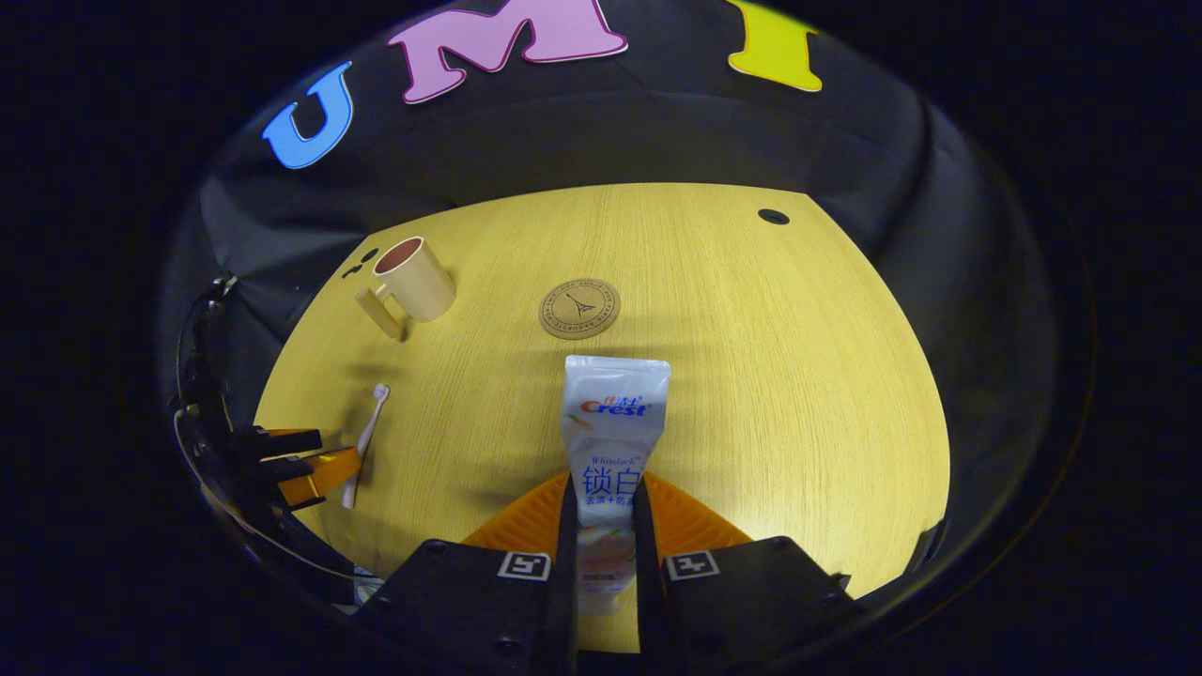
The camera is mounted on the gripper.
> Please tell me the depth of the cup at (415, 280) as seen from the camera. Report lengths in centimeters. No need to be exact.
30 centimeters
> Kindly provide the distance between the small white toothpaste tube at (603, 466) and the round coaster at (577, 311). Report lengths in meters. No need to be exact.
0.22 meters
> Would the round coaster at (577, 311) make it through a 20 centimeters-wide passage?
yes
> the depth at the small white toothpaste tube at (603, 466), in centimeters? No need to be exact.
12 centimeters
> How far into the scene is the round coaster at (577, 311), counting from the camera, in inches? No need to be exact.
12 inches
